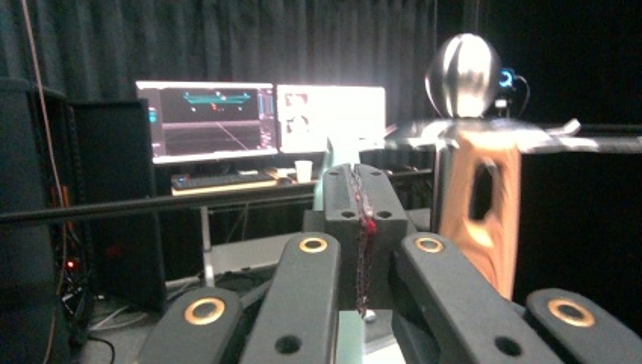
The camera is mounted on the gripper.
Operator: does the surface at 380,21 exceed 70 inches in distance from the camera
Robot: Yes.
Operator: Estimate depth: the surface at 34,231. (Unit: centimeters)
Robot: Approximately 106.1 centimeters.
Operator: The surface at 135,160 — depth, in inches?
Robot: Approximately 56.7 inches.
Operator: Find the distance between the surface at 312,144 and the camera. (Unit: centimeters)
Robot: Approximately 168.9 centimeters.
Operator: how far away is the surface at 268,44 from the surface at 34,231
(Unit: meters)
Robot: Approximately 1.438 meters.
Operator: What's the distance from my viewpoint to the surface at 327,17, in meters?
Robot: Approximately 2.049 meters.
